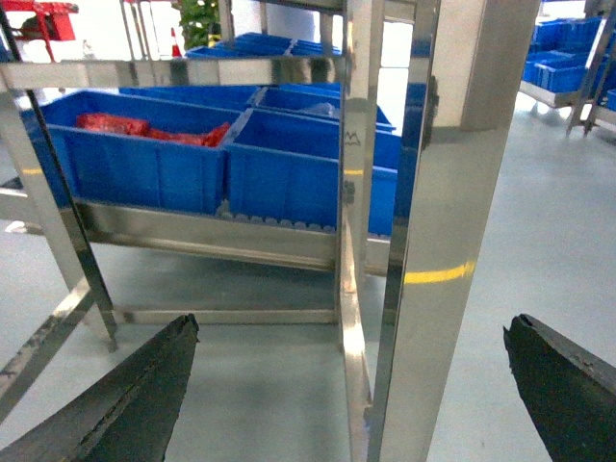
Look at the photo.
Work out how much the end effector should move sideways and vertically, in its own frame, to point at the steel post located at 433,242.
5.0 cm right, 3.0 cm down
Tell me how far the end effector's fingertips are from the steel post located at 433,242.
11.0 cm
